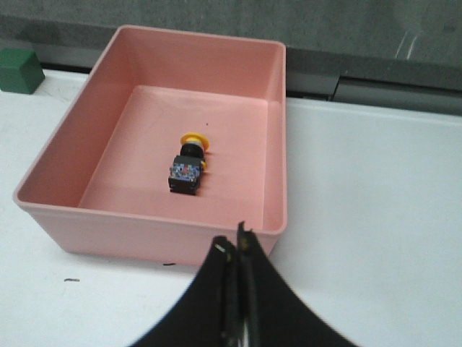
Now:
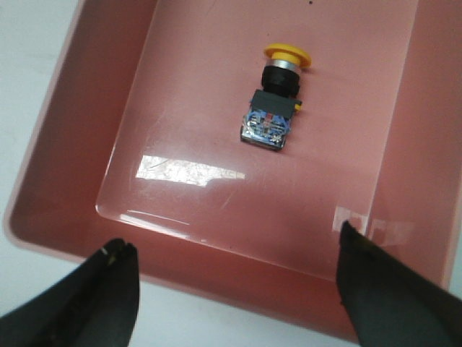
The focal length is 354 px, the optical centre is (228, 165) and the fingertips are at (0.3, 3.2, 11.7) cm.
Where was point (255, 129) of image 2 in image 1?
[177, 174]
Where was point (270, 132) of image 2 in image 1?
[187, 174]
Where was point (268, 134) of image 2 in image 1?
[185, 175]
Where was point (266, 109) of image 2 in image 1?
[183, 163]
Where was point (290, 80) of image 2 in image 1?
[197, 149]
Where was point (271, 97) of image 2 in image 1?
[186, 157]
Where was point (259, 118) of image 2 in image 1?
[179, 168]
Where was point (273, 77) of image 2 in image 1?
[186, 148]
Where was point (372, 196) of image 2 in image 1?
[262, 214]
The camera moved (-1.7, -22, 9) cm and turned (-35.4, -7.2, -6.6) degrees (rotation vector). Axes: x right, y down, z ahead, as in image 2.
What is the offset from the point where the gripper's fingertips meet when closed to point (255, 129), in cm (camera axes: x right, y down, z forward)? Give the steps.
Match in image 1: (177, 174)
Lens distortion: small
With the camera's turn undone = (177, 174) rotated by (35.4, 7.2, 6.6) degrees = (231, -77)
Shift in y = -77 - 129 = -206 px
Pixels from centre = -77 - 165 = -242 px
Depth = (focal length · move down - pixels from centre · move ahead) / shift = (354 · (-22) - (-242) · 9) / (-206) = (-7788 - (-2178)) / (-206) = -5610 / (-206) = 27.2 cm
Right of the camera = (x - centre x) · depth / focal length = (255 - 228) · 27.2 / 354 = 2.1 cm
Down from the camera = (y - centre y) · depth / focal length = (129 - 165) · 27.2 / 354 = -2.8 cm
From the fingertips = (right, down, depth) - fingertips = (2.1, -2.8, 27.2) - (0.3, 3.2, 11.7) = (1.8, -6.0, 15.5) cm
Is that point where the fingertips would close? no
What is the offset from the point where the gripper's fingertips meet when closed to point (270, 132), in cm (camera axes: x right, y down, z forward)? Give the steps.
Match in image 1: (187, 174)
Lens distortion: small
With the camera's turn undone = (187, 174) rotated by (35.4, 7.2, 6.6) degrees = (243, -76)
Shift in y = -76 - 132 = -208 px
Pixels from centre = -76 - 165 = -241 px
Depth = (focal length · move down - pixels from centre · move ahead) / shift = (354 · (-22) - (-241) · 9) / (-208) = (-7788 - (-2169)) / (-208) = -5619 / (-208) = 27.0 cm
Right of the camera = (x - centre x) · depth / focal length = (270 - 228) · 27.0 / 354 = 3.2 cm
Down from the camera = (y - centre y) · depth / focal length = (132 - 165) · 27.0 / 354 = -2.5 cm
From the fingertips = (right, down, depth) - fingertips = (3.2, -2.5, 27.0) - (0.3, 3.2, 11.7) = (2.9, -5.7, 15.3) cm
Is that point where the fingertips would close? no
